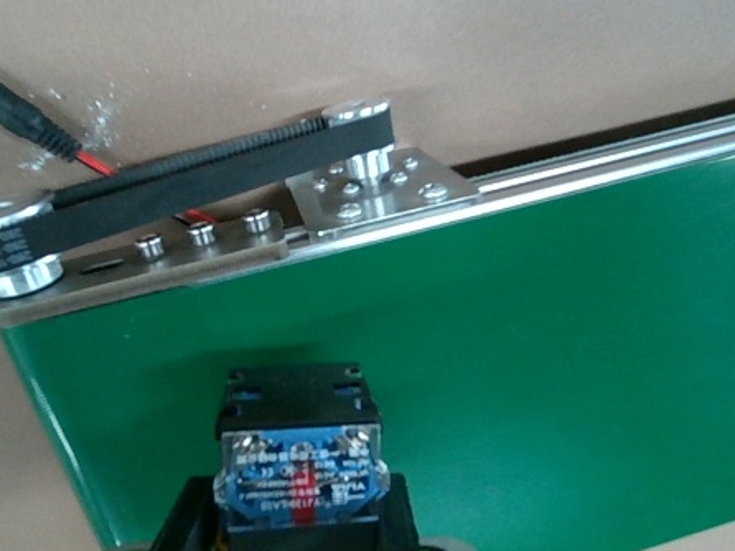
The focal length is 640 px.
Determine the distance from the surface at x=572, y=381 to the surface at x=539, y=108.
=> 10.2 centimetres.
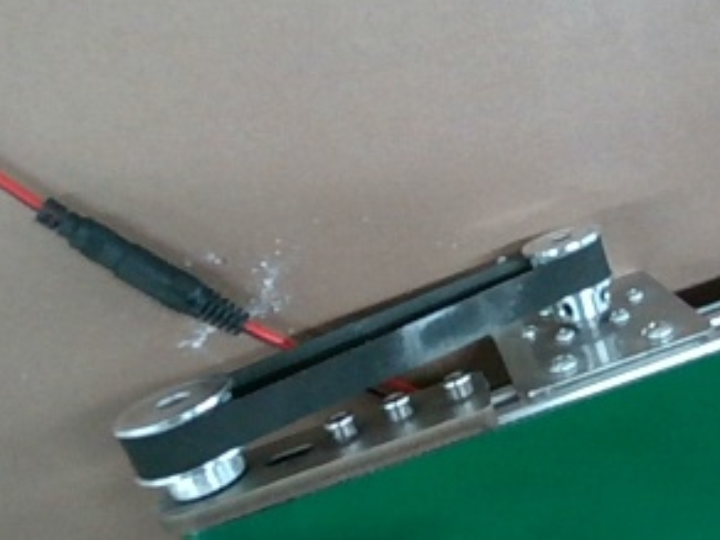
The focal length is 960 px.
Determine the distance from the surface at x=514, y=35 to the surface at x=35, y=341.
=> 15.7 centimetres.
